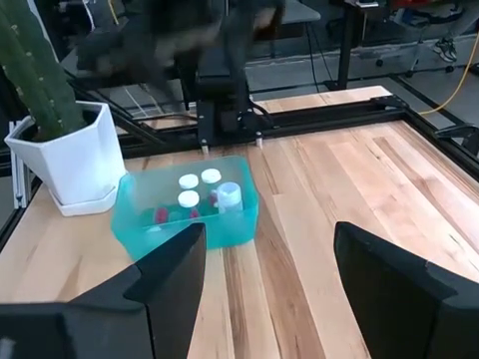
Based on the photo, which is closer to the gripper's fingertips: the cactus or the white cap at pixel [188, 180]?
white cap

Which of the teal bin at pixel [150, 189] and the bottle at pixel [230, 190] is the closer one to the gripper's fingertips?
bottle

